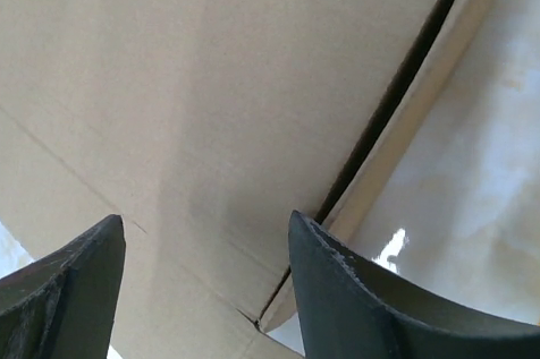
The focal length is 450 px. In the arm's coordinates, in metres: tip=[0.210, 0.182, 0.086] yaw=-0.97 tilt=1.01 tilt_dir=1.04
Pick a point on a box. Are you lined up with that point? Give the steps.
Box: pixel (175, 60)
Where the gripper would land if lowered straight down: (240, 217)
Offset right in the picture ≈ -0.030 m
Offset up in the picture ≈ 0.062 m
Picture right, in the arm's axes = (cos(yaw), sin(yaw)) = (cos(-0.97), sin(-0.97)) = (0.565, -0.825)
Picture up, in the arm's axes = (-sin(yaw), cos(yaw)) = (0.825, 0.565)
Move = offset right · picture right + offset up · picture up = -0.030 · (0.565, -0.825) + 0.062 · (0.825, 0.565) = (0.034, 0.060) m
Target = tip + move = (0.210, 0.182) + (0.034, 0.060) = (0.244, 0.242) m
Distance to move = √(0.034² + 0.060²) = 0.069 m
Lined up (within 0.02 m)? 0.069 ≥ 0.02, so no
